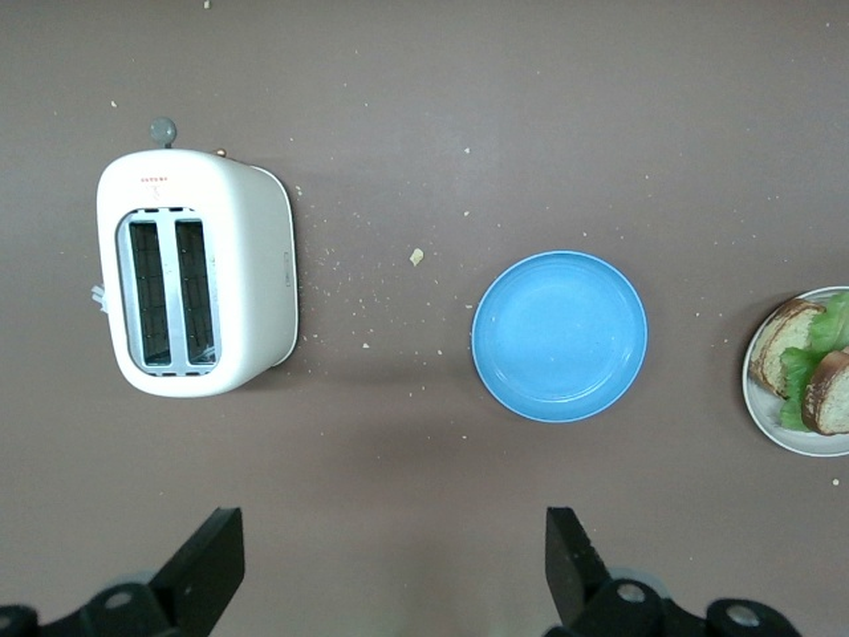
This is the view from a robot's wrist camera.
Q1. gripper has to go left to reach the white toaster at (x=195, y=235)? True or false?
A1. True

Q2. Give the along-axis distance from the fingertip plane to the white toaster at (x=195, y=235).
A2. In the gripper's forward direction, the gap from the tips to the white toaster at (x=195, y=235) measures 12.7 inches.

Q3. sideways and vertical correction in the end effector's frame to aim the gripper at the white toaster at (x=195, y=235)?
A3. To line the gripper up with the white toaster at (x=195, y=235) in its own frame, it should move 8.2 inches to the left and 4.6 inches up.

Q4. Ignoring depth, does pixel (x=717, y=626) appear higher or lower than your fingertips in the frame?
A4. Pixel (x=717, y=626) is lower in the frame.

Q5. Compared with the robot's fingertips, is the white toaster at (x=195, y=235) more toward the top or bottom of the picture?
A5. The white toaster at (x=195, y=235) is nearer the top of the picture than the robot's fingertips.

